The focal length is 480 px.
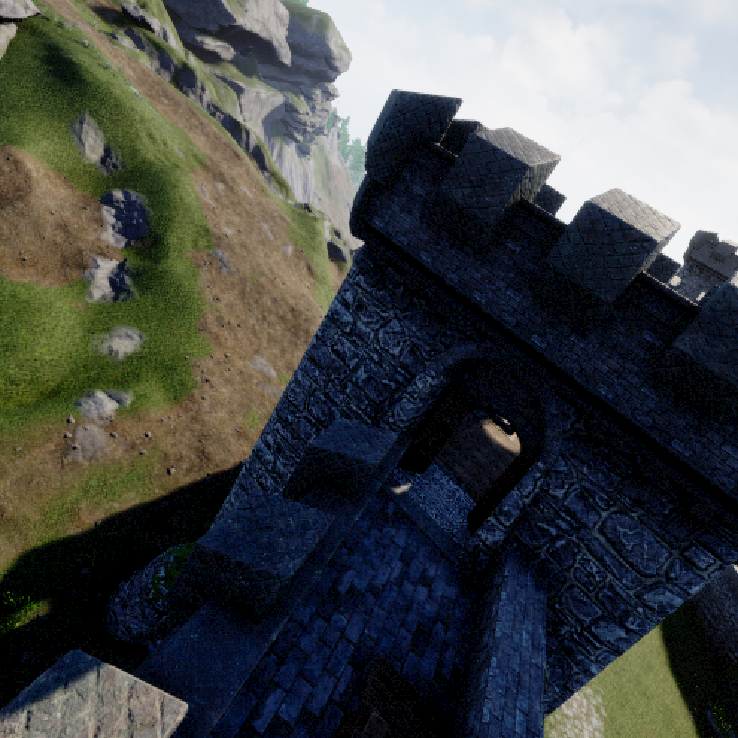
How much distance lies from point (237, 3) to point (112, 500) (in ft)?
257

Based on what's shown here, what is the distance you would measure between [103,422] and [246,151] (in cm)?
4596

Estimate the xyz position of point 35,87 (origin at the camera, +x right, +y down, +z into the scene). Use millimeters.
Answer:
(-23461, -19986, 34323)

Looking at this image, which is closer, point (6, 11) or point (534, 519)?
point (534, 519)

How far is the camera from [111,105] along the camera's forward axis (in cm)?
3664

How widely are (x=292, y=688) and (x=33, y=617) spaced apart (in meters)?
13.5

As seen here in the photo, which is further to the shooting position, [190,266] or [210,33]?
[210,33]

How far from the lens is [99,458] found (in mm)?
20953

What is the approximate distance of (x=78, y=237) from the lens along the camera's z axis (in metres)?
31.2

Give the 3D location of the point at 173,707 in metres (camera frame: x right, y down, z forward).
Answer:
(-1.67, 2.91, 4.37)

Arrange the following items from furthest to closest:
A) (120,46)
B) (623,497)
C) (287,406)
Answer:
(120,46), (287,406), (623,497)

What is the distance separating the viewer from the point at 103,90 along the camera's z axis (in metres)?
36.5

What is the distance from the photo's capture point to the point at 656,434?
7.99 metres

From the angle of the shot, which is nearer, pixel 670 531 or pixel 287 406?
pixel 670 531

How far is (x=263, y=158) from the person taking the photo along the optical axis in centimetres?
5910

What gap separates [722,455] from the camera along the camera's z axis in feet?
24.7

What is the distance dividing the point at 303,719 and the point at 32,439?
18899mm

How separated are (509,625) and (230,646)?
4.93 metres

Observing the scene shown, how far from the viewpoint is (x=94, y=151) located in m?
35.5

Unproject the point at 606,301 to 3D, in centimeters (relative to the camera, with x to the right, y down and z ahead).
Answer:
(401, -114, 776)

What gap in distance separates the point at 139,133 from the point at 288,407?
35100mm

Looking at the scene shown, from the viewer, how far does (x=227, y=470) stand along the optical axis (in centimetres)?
2295

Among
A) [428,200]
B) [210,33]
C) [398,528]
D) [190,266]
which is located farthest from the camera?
[210,33]
